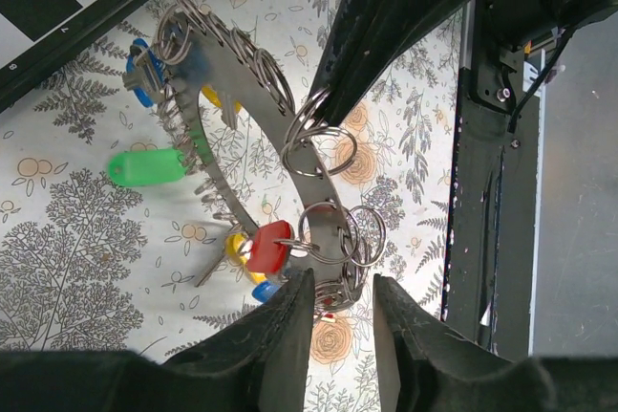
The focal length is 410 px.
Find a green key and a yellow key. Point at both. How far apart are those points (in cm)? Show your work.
Green key: pixel (137, 167), depth ≈ 25.8 cm
Yellow key: pixel (235, 239), depth ≈ 28.9 cm
Gap in the image plane ≈ 7.1 cm
Depth gap = 28.9 - 25.8 = 3.1 cm
Straight-line distance = √(gap in the image plane² + depth gap²) = √(7.1² + 3.1²) = 7.7 cm
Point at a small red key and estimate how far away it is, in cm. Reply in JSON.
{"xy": [269, 252], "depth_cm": 16.3}
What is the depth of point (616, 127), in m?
0.557
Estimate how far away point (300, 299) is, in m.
0.116
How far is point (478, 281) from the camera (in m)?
0.410
